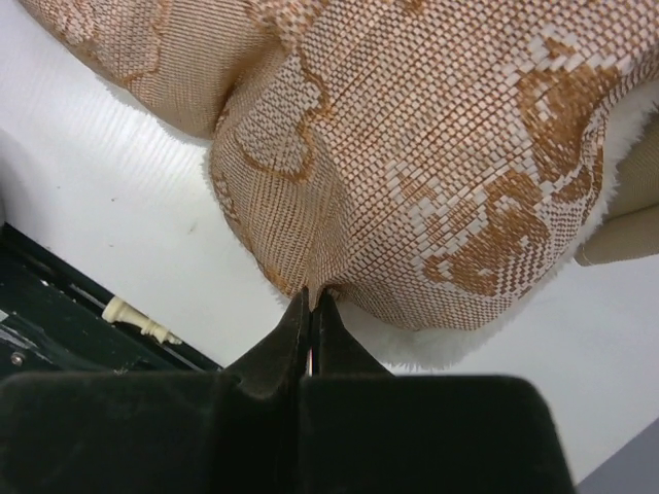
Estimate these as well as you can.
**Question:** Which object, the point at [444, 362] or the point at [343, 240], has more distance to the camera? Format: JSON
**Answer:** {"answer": "point at [444, 362]"}

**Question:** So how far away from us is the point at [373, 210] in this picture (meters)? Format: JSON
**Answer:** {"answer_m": 0.117}

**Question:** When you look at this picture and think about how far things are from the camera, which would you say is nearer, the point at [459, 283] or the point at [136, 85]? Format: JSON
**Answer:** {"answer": "point at [459, 283]"}

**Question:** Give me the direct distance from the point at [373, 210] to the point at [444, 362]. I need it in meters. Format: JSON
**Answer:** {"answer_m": 0.236}

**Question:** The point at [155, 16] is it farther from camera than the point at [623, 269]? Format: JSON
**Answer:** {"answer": false}

